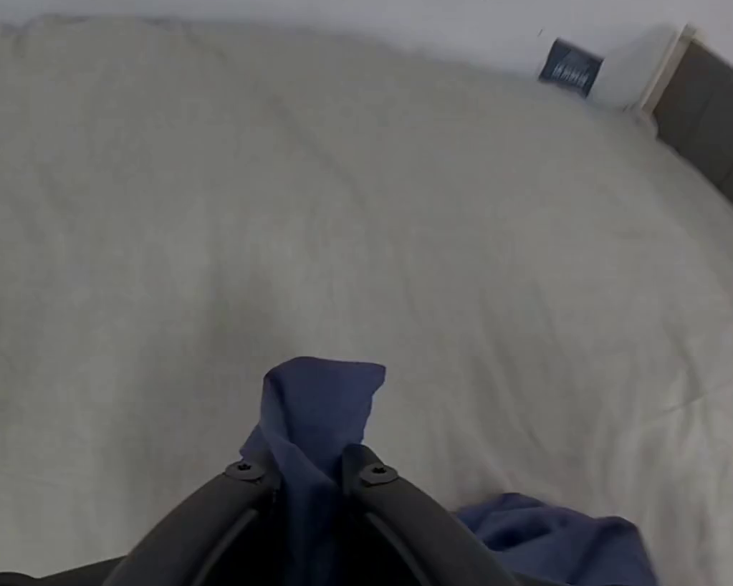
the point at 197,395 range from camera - 22.3 cm
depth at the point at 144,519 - 17.2 cm
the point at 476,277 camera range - 35.0 cm
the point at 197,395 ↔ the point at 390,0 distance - 84.4 cm
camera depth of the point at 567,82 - 90.6 cm
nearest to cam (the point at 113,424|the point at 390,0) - the point at 113,424
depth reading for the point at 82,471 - 17.3 cm
